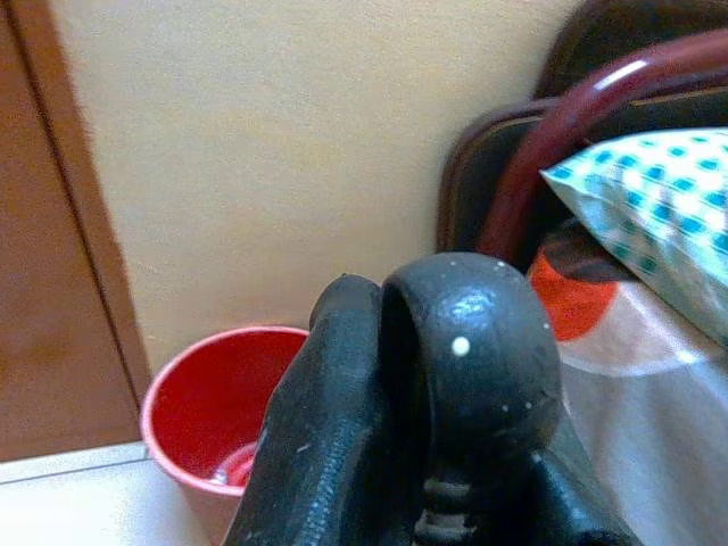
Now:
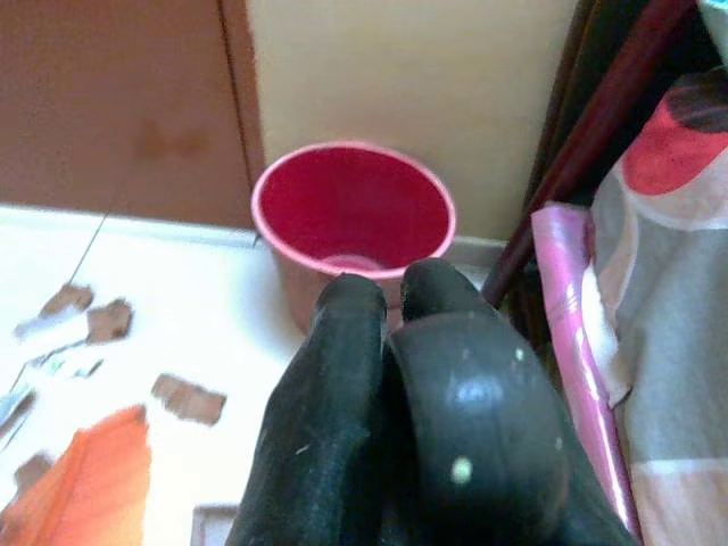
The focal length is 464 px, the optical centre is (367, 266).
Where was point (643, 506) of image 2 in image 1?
out of view
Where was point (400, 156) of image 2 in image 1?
[301, 330]
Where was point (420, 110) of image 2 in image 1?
[313, 285]
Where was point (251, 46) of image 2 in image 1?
[119, 254]
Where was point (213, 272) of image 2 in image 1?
[92, 512]
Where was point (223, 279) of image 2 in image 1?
[107, 517]
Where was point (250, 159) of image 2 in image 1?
[129, 366]
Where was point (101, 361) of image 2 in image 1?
out of view
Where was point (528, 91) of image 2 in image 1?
[412, 251]
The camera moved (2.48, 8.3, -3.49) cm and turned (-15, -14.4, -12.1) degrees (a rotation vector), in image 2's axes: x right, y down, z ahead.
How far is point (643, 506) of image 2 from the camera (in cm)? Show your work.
Same point in image 1: out of view, so can't triangulate
Depth by eye ~ 40.5 cm
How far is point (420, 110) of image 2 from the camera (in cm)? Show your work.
Same point in image 1: (313, 285)
Lens distortion: small
Without the rotation = (313, 285) rotated by (15, 14.4, 12.1) degrees = (441, 162)
Parallax in y = 162 - 110 = 52 px
Pixels from centre = 162 - 266 = -104 px
Depth = (focal length * move down - pixels from centre * move ahead) / parallax = (464 * 8.3 - (-104) * (-3.49)) / 52 = (3851.2 - 362.96) / 52 = 3488.24 / 52 = 67.1 cm
